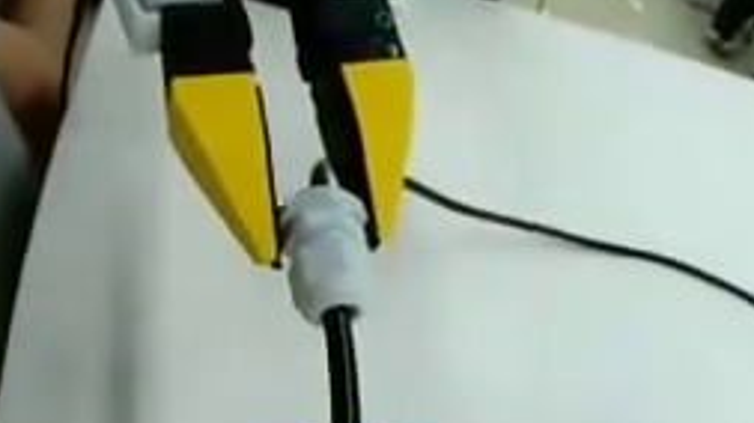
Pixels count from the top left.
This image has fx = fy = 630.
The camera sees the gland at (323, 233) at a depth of 6 inches.
